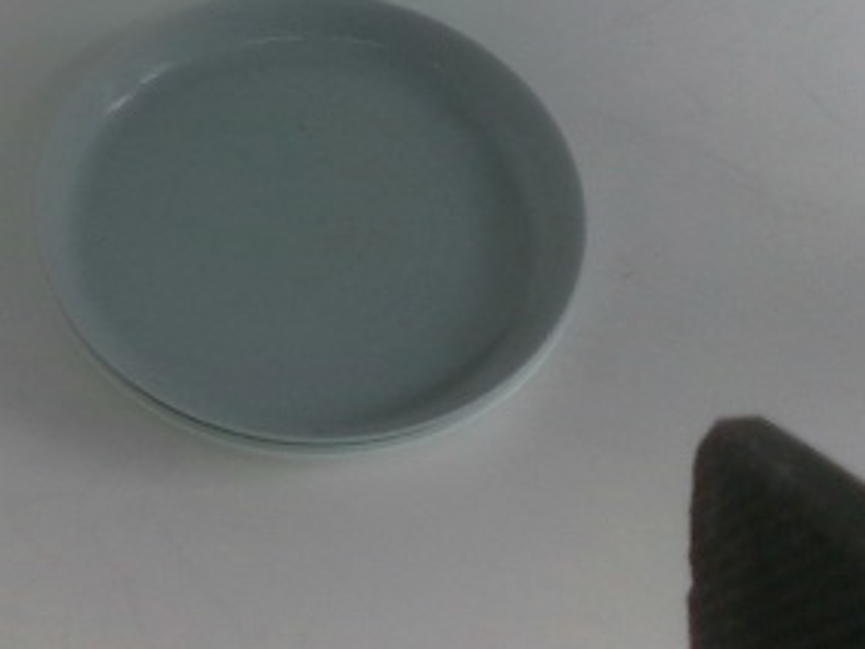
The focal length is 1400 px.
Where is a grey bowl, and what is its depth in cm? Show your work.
Position in the image: (313, 205)
Edges: (41, 220), (582, 220)
Size in the image = 582 - 41 = 541 px
Physical size ≈ 18.1 cm
Distance = focal length × physical size / size in the image = 1400 × 18.1 / 541 = 46.8 cm
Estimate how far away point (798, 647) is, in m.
0.10
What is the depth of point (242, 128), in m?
0.51
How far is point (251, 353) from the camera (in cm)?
45.4
